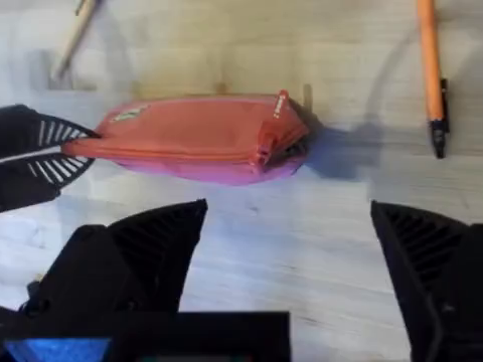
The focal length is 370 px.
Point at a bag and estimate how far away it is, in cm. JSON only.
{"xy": [227, 140], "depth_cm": 29.5}
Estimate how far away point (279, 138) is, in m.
0.287
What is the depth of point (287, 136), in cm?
29.5
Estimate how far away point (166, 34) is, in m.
0.372
